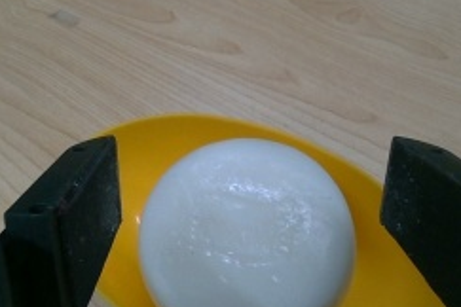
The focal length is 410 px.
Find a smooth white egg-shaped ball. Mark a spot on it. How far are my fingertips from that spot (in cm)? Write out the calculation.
Where the fingertips would meet: pixel (250, 173), depth ≈ 11.2 cm
Smooth white egg-shaped ball: pixel (247, 230), depth ≈ 11.6 cm
Forward = object depth - fingertip depth = 11.6 - 11.2 = 0.4 cm
Right of the fingertips ≈ 0.0 cm
Down from the fingertips ≈ 1.6 cm
Distance = √(forward² + right² + down²) = √(0.4² + 0.0² + 1.6²) = 1.6 cm
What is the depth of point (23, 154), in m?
0.213
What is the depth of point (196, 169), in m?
0.128
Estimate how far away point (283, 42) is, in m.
0.235
